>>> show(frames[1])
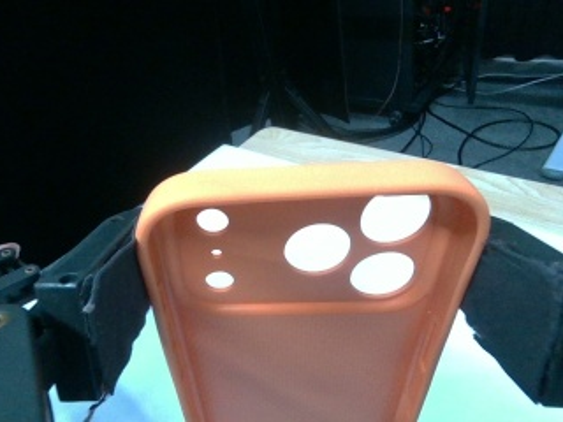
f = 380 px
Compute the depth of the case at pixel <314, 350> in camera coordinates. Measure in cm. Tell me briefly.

The case at pixel <314, 350> sits about 10.1 cm away.

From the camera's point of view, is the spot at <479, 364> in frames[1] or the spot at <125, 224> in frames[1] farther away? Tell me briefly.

It would be the spot at <479, 364> in frames[1].

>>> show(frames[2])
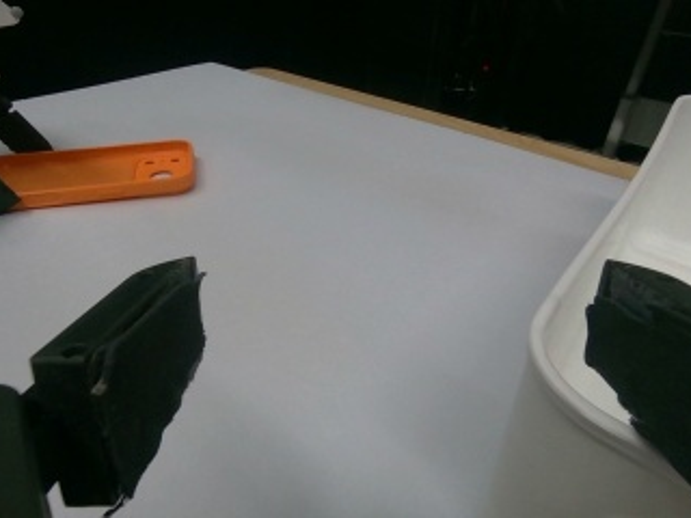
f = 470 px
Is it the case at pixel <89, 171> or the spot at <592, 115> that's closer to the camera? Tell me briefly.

The case at pixel <89, 171> sits closer.

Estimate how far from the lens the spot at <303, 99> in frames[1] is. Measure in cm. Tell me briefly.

About 154.1 cm.

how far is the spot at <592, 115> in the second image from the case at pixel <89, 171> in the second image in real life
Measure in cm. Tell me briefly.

Best guess: 168.1 cm.

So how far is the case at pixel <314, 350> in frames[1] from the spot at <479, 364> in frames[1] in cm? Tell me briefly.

Close to 23.2 cm.

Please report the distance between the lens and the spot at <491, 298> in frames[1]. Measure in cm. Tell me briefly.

It's 8.1 cm away.

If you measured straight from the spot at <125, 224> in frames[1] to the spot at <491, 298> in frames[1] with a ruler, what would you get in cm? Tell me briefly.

Around 8.0 cm, point to point.

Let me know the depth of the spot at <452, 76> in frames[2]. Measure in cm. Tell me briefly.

171.4 cm or so.

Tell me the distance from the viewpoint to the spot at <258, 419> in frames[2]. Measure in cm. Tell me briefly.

Its depth is about 19.1 cm.

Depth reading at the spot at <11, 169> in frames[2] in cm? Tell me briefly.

The depth is 36.2 cm.

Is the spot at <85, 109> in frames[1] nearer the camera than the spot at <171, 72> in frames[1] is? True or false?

true

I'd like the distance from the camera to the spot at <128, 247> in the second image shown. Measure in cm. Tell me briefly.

Its depth is about 28.7 cm.

